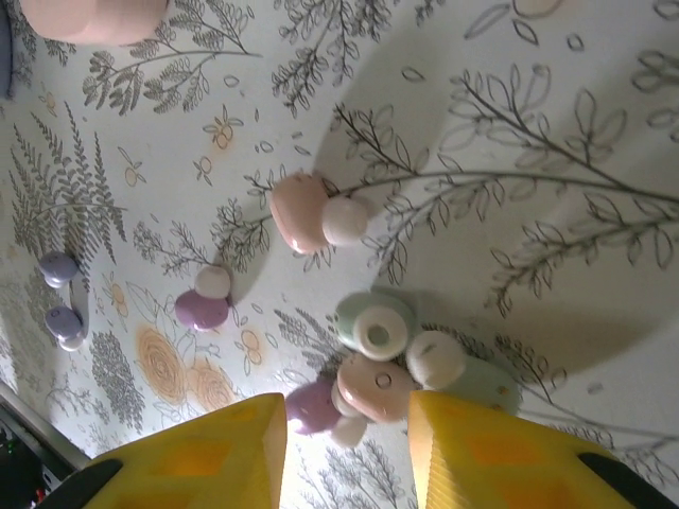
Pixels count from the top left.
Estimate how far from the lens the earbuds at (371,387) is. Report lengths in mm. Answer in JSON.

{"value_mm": 106}

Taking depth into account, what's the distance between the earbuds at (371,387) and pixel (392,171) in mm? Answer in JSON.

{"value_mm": 55}

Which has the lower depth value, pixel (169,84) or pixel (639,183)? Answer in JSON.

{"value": "pixel (639,183)"}

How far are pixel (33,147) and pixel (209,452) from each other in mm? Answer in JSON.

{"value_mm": 235}

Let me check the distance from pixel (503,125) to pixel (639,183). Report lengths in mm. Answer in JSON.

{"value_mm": 27}

